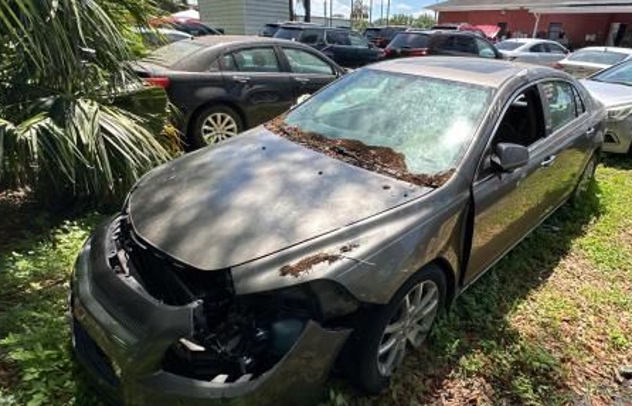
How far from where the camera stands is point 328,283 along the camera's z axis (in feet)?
5.88

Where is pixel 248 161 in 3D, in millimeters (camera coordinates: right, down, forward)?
(-363, -229, 2569)

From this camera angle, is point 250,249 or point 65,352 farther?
point 65,352

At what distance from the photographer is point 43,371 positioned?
2.34m

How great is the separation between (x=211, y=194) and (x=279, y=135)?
0.88m

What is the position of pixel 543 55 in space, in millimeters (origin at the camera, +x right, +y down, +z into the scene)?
(7113, -4612, 13363)

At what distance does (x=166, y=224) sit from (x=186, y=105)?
3.41 metres

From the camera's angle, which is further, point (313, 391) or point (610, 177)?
point (610, 177)

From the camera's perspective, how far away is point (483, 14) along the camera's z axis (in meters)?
32.7

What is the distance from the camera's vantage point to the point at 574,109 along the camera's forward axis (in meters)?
3.73

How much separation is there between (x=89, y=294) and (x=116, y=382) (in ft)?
1.28

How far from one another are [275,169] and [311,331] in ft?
3.29

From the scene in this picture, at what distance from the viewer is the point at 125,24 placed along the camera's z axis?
3840 mm

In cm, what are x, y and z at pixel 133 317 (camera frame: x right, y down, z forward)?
(-67, 43, 179)

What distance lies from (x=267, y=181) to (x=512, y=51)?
13366mm

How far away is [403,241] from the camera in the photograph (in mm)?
2005

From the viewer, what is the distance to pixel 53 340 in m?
2.50

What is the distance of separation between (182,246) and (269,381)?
25.7 inches

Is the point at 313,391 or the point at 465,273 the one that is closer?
the point at 313,391

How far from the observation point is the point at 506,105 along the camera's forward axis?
2.69 meters

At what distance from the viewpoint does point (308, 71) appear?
6167mm

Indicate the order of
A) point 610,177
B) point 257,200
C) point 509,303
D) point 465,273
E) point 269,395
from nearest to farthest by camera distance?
point 269,395
point 257,200
point 465,273
point 509,303
point 610,177

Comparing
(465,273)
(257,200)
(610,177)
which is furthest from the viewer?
(610,177)
